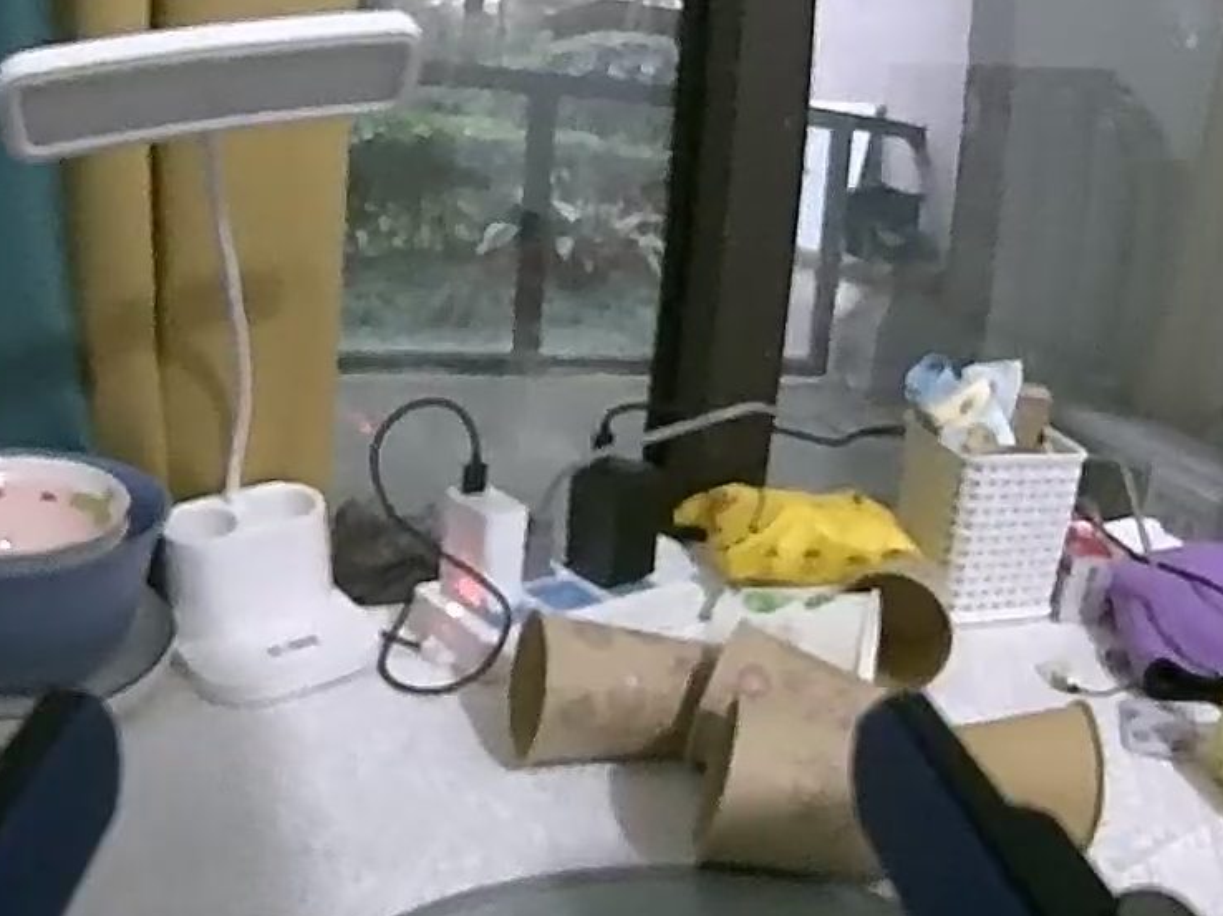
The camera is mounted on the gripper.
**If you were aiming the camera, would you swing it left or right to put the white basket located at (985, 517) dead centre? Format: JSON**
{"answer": "right"}

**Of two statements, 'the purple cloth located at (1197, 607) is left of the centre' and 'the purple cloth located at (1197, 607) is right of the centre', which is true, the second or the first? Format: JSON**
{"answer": "the second"}

